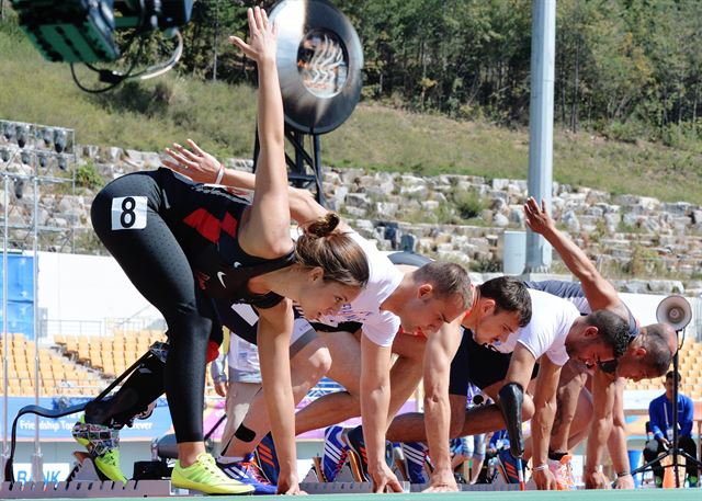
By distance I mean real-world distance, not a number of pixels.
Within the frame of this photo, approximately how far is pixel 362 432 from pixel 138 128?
58.4m

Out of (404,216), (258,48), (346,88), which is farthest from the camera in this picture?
(404,216)

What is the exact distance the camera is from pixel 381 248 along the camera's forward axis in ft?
207

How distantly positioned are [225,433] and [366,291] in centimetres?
218

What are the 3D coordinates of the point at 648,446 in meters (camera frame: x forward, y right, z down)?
(21.39, 2.80, 1.85)

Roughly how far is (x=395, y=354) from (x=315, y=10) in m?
22.8

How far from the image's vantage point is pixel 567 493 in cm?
695

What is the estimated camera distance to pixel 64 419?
2283 cm

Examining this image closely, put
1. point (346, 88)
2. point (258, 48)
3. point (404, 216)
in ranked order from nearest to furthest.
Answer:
point (258, 48) → point (346, 88) → point (404, 216)

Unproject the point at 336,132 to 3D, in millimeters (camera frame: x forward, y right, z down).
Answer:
(79875, -520, -4161)

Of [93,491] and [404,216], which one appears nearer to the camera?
[93,491]

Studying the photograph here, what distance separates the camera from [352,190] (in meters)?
71.5

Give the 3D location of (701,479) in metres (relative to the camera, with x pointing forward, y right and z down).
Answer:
(18.67, 2.88, 1.88)

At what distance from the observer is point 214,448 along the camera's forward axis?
19812mm

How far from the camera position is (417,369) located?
461 inches

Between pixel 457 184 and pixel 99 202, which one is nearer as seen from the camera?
pixel 99 202

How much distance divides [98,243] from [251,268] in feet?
146

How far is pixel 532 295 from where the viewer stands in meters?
11.9

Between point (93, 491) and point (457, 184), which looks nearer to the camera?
point (93, 491)

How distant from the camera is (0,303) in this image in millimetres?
40375

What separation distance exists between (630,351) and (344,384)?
5.62 feet

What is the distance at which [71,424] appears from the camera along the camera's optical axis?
22.8 meters

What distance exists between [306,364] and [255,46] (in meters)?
2.95
